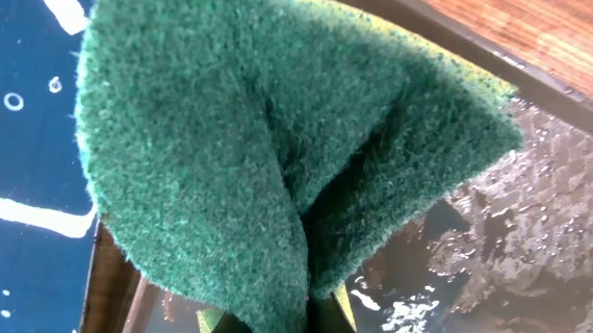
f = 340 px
the surface at (269, 325) z-depth (meters) = 0.07
estimated depth of the surface at (479, 118) (meters) = 0.06
Euclidean the surface at (493, 215)–the sponge at (286, 159) (meters) = 0.21
camera depth of the surface at (329, 149) (meters) = 0.07
estimated 3D distance, the surface at (252, 161) to the surface at (269, 325) (meters) = 0.03
viewer distance to the sponge at (286, 159) (meters) = 0.07
the surface at (214, 112) z-depth (meters) = 0.06
depth reading for the surface at (137, 198) (meters) = 0.06
